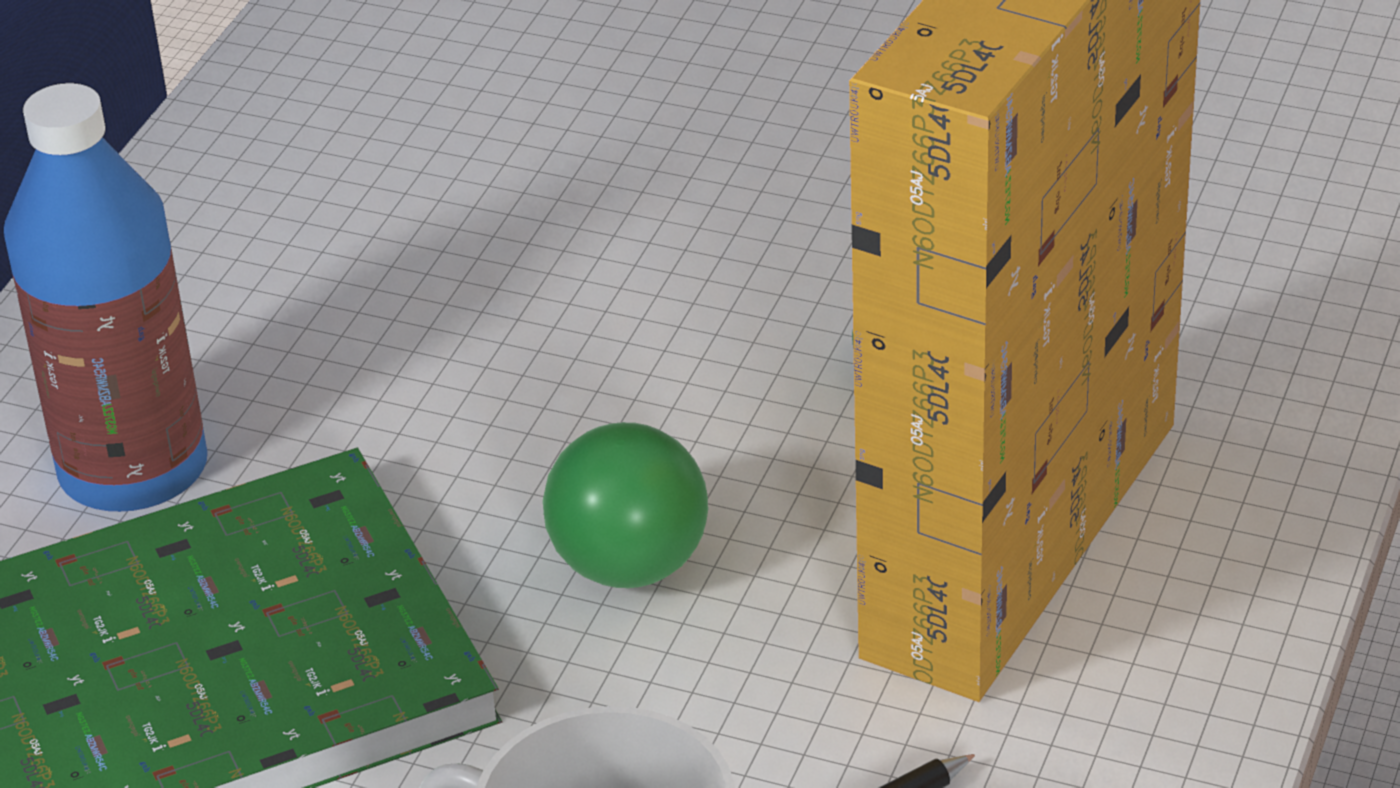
Determine whether the box at (1009, 308) is positioned at a distance of less than 3 ft from the camera.
Answer: No.
Determine whether the point at (553, 491) is positioned at a distance of less than 7 ft from the camera.
Answer: Yes.
Determine whether the bottle at (102, 313) is positioned at a distance of less than 10 ft from the camera.
Answer: Yes.
Determine whether the ball at (625, 505) is positioned at a distance of less than 2.7 ft from the camera.
Answer: No.
